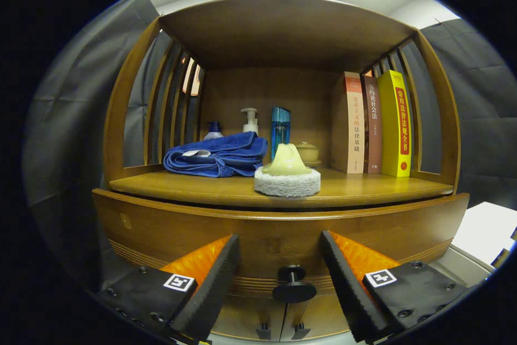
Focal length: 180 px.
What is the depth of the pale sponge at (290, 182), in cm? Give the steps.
True span ≈ 7.1 cm
Opposite edges: (254, 181), (320, 184)
Apparent span = √((320 − 254)² + (184 − 181)²) = 66 px
Depth = focal length × true span ÷ apparent span = 180 × 7.1 ÷ 66 = 19.4 cm
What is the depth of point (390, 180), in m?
0.264
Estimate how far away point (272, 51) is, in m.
0.408
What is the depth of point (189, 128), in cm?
46.5
